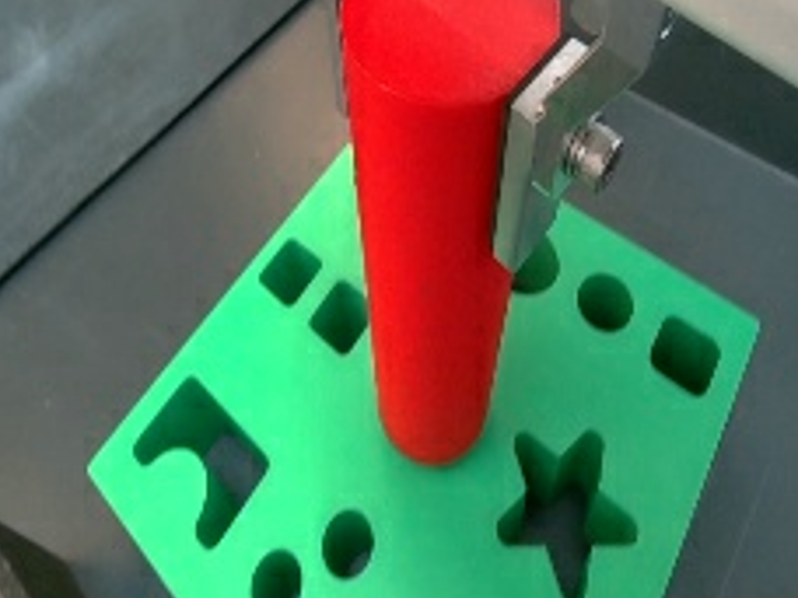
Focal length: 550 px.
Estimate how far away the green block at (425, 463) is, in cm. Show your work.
Physical size ≈ 24.1 cm
Opposite edges: (167, 370), (677, 555)
Apparent size = √((677 − 167)² + (555 − 370)²) = 543 px
Distance = focal length × physical size / apparent size = 550 × 24.1 / 543 = 24.4 cm
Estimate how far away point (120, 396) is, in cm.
32.8
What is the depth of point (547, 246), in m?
0.29
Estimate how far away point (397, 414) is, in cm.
21.1
